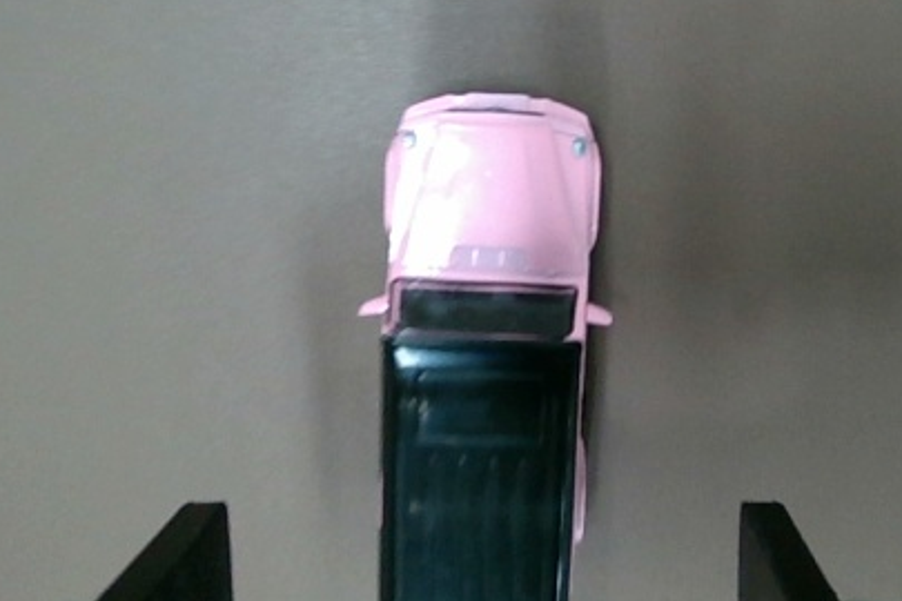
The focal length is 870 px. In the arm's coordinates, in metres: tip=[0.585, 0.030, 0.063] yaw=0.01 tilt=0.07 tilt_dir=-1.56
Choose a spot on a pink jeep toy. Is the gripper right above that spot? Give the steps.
Pink jeep toy: pixel (486, 314)
Where the gripper would land: (493, 467)
Error right in the image ≈ -0.001 m
Error up in the image ≈ 0.032 m
Image right, in the arm's axes = (cos(yaw), sin(yaw)) = (cos(0.01), sin(0.01)) = (1.000, 0.010)
Image up, in the arm's axes = (-sin(yaw), cos(yaw)) = (-0.010, 1.000)
Move = error right × image right + error up × image up = -0.001 × (1.000, 0.010) + 0.032 × (-0.010, 1.000) = (-0.001, 0.032) m
Goal = tip + move = (0.585, 0.030) + (-0.001, 0.032) = (0.584, 0.062) m
Distance to move = √((-0.001)² + 0.032²) = 0.032 m
Lined up (within 0.02 m)? 0.032 ≥ 0.02, so no
